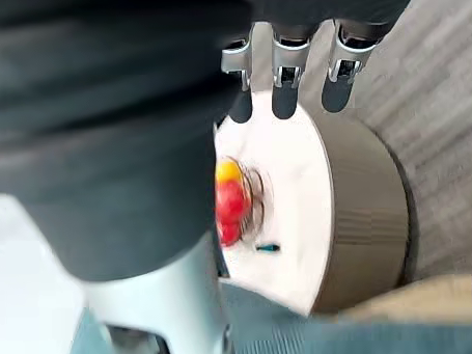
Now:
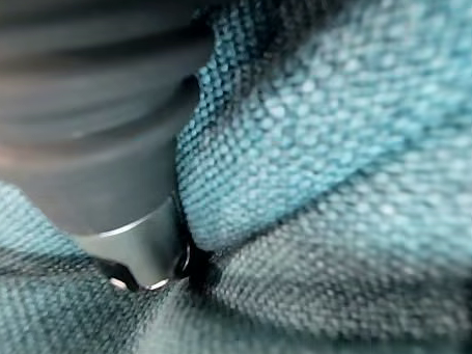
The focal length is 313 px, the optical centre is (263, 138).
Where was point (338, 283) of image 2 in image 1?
out of view
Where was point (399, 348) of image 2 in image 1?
out of view
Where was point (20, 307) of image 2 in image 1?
out of view
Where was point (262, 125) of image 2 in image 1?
out of view
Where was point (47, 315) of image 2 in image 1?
out of view
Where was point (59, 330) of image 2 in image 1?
out of view
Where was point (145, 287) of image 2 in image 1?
out of view
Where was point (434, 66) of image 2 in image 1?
out of view
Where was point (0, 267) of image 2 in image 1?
out of view
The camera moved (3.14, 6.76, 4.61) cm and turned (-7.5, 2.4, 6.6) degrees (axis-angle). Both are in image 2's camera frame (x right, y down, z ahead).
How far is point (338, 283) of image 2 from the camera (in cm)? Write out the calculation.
In image 1: out of view, so can't triangulate
Depth by eye ≈ 5.7 cm
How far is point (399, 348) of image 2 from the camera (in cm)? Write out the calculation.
In image 1: out of view, so can't triangulate
Depth by eye ≈ 4.9 cm
